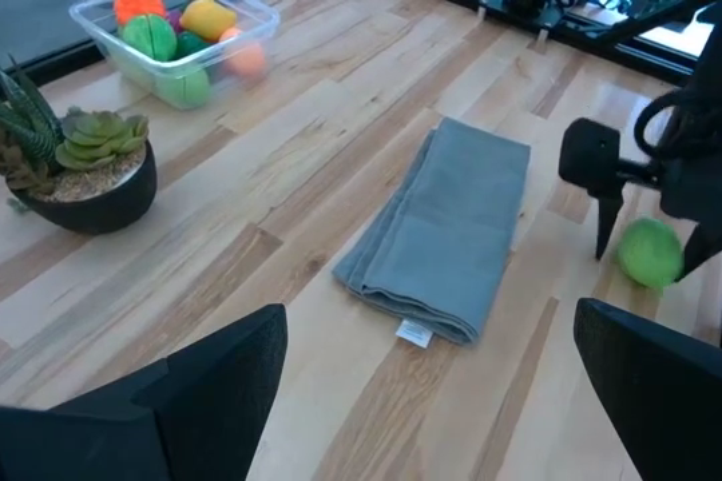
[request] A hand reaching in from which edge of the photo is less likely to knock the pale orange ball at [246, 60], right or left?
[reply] right
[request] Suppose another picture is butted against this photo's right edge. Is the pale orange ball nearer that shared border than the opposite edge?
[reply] no
